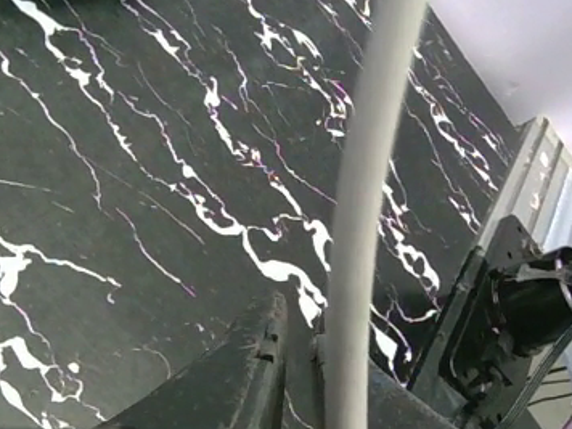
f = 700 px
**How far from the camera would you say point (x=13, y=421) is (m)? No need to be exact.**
0.25

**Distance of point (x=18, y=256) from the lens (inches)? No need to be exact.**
11

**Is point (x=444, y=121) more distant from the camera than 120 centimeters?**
nope

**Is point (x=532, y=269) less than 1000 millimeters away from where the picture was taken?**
yep

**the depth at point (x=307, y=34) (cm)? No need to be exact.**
49

